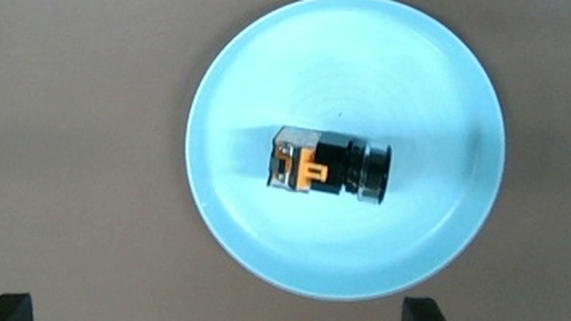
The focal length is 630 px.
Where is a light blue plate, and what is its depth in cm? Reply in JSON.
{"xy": [357, 65], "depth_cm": 37.0}
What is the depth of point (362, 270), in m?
0.392
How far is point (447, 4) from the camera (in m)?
0.364
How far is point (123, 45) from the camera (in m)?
0.383
